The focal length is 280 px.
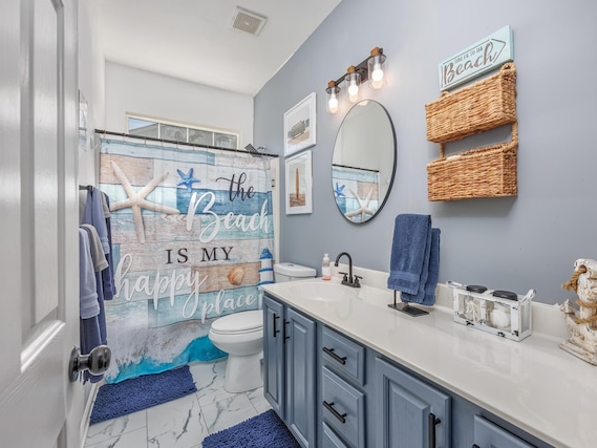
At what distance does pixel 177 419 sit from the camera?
1710mm

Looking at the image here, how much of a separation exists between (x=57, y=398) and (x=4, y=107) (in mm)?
519

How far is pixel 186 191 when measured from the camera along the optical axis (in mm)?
2295

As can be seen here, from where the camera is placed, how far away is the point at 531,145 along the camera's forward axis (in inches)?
39.0

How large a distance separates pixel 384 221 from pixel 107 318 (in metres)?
2.04

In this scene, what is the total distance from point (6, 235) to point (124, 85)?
2.88 m

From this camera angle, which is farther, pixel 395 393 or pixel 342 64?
pixel 342 64

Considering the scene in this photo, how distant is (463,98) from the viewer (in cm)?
111

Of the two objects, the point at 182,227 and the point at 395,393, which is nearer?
the point at 395,393

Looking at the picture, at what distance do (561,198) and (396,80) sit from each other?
0.96m

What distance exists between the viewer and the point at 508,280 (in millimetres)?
1058

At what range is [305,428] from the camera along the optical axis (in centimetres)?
132

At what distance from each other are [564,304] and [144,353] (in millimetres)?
2493

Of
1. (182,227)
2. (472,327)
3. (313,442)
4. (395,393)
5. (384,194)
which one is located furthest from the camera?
(182,227)

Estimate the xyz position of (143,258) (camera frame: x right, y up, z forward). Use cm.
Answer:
(-118, -26, 212)

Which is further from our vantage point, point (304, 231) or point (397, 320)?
point (304, 231)

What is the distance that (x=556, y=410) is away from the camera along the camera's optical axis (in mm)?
579

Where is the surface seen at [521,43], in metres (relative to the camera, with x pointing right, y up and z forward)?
(0.82, 0.66, 1.01)

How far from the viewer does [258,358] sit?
2053mm

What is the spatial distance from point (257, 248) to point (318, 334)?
1473 mm

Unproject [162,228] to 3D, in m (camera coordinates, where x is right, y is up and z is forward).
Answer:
(-1.07, -0.03, 2.19)

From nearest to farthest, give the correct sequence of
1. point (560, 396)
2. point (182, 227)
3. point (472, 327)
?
1. point (560, 396)
2. point (472, 327)
3. point (182, 227)

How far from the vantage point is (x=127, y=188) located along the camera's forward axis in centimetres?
208
